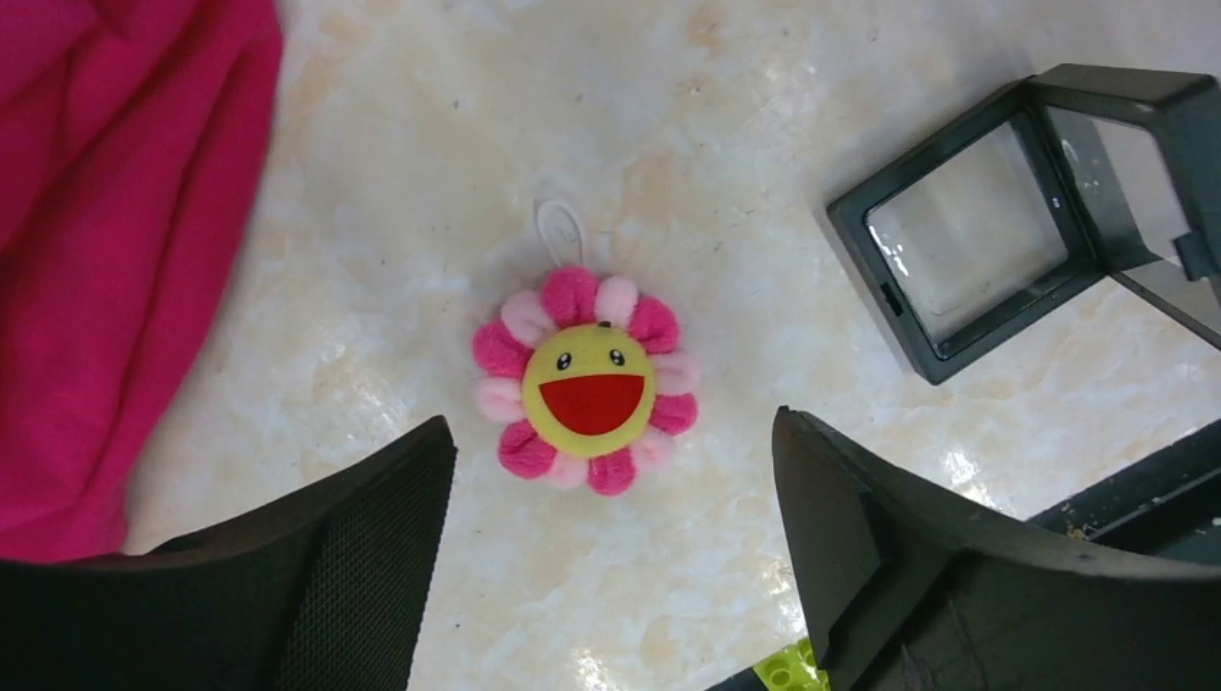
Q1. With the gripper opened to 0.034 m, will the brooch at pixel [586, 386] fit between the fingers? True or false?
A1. false

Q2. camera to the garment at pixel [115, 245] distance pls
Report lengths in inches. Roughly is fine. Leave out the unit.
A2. 6

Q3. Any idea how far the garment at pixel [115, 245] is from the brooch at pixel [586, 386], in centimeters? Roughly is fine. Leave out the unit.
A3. 13

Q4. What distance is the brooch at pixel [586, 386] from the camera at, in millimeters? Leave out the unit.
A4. 182

